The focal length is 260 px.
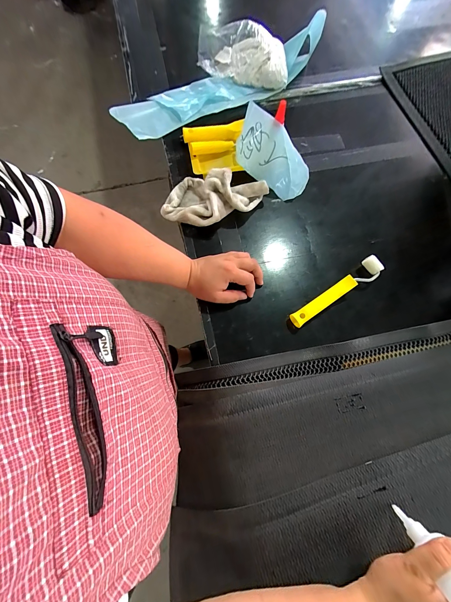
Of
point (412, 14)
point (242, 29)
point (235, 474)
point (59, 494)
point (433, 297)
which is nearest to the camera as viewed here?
point (59, 494)

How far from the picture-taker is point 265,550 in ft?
1.12

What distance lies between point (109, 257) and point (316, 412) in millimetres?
383

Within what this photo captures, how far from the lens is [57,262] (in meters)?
0.23

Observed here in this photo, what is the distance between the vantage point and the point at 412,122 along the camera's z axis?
61.7cm

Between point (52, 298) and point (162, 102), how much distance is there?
0.61 meters

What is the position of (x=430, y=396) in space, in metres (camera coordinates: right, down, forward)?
(0.331, 0.155, 0.416)

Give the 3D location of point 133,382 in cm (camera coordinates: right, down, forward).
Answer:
(-8.7, 7.7, 24.4)

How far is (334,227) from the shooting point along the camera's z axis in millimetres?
536

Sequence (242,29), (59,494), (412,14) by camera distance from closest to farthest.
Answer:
1. (59,494)
2. (242,29)
3. (412,14)

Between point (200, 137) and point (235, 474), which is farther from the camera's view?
point (200, 137)

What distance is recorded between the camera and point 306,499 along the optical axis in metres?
0.36

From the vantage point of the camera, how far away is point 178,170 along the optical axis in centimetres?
56.1

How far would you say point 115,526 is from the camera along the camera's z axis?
0.19m

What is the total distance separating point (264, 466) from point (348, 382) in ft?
0.61

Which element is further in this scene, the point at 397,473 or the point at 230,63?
the point at 230,63

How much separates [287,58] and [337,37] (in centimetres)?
22.2

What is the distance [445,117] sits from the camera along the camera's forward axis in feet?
2.01

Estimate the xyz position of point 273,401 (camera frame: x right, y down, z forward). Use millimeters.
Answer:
(76, 157, 405)

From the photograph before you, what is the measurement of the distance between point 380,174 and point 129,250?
57.0 cm

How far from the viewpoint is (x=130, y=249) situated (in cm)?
36.5

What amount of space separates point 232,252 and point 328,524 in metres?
0.43

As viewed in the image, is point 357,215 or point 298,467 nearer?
point 298,467
